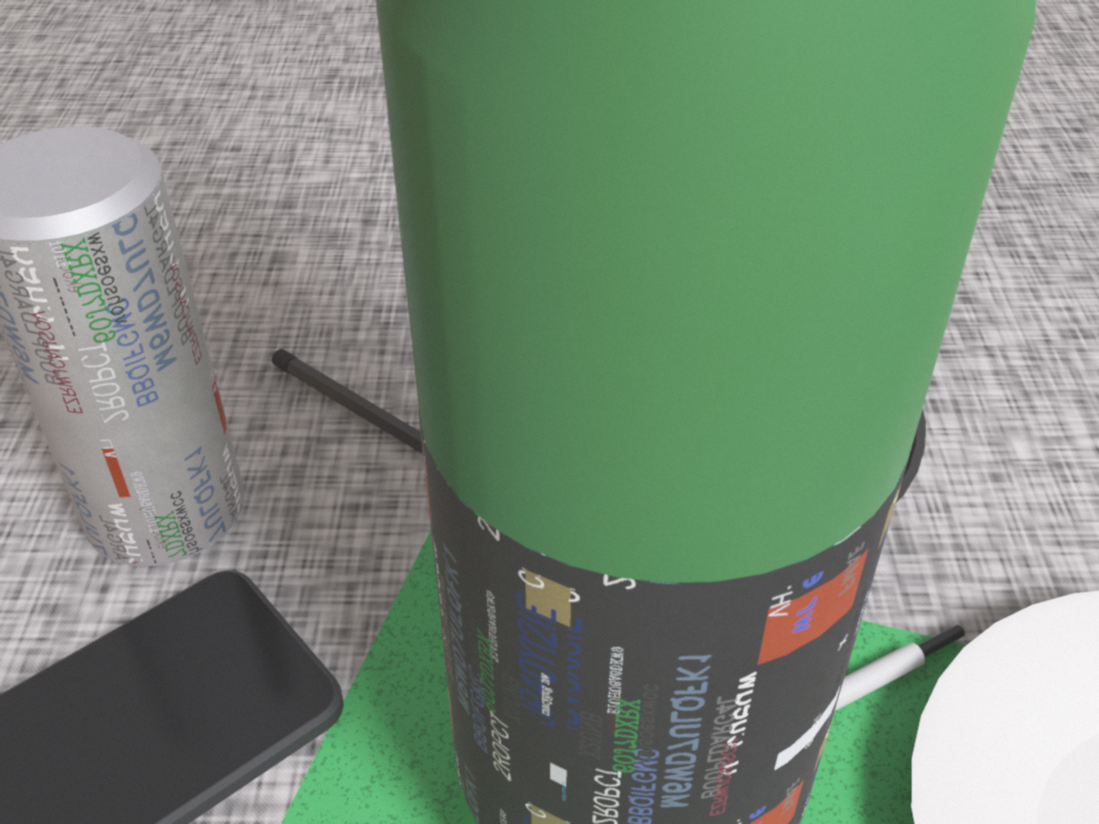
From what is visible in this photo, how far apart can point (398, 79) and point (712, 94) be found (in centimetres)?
4.5

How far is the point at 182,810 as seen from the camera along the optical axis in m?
0.313

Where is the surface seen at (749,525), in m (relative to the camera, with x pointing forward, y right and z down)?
(0.174, 0.029, 0.017)

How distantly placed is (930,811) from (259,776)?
0.180m

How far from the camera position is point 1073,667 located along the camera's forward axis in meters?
0.340

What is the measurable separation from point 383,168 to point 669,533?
0.422 m

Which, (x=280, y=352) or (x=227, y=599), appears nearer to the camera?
(x=227, y=599)

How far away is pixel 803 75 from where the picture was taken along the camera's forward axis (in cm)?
12.8

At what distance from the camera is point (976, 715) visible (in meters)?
0.325

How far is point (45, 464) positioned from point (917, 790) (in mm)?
306

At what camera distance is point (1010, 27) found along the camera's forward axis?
0.141m

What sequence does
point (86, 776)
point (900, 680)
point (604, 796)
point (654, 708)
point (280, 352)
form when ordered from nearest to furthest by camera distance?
point (654, 708), point (604, 796), point (86, 776), point (900, 680), point (280, 352)

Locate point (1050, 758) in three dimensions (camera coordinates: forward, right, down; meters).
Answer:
(0.326, 0.139, 0.096)

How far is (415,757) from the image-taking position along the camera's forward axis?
0.333m

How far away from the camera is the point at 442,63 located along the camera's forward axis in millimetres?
140

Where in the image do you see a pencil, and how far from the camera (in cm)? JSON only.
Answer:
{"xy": [348, 398], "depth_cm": 43.4}

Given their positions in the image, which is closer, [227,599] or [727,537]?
[727,537]

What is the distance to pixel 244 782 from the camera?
12.74 inches
